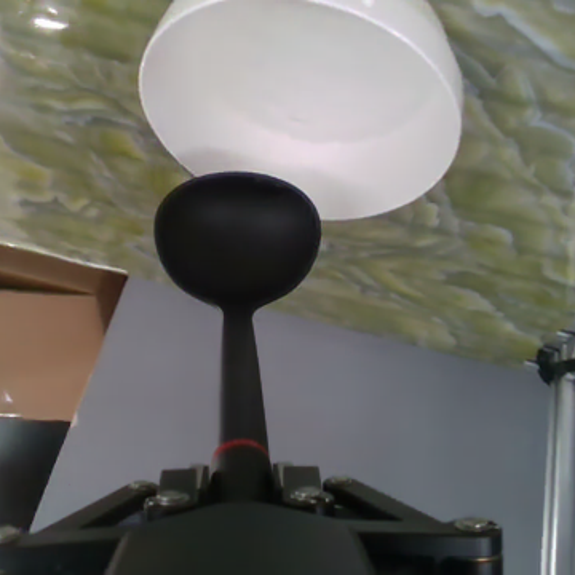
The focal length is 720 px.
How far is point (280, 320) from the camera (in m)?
0.837
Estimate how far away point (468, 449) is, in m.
0.779
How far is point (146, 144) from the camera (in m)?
0.599
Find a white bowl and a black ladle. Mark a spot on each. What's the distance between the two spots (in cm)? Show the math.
White bowl: at (301, 90), depth ≈ 47.7 cm
Black ladle: at (257, 249), depth ≈ 30.3 cm
Offset in the image plane ≈ 11.7 cm
Depth offset = 47.7 - 30.3 = 17.4 cm
Total distance = √(offset in the image plane² + depth offset²) = √(11.7² + 17.4²) = 21.0 cm
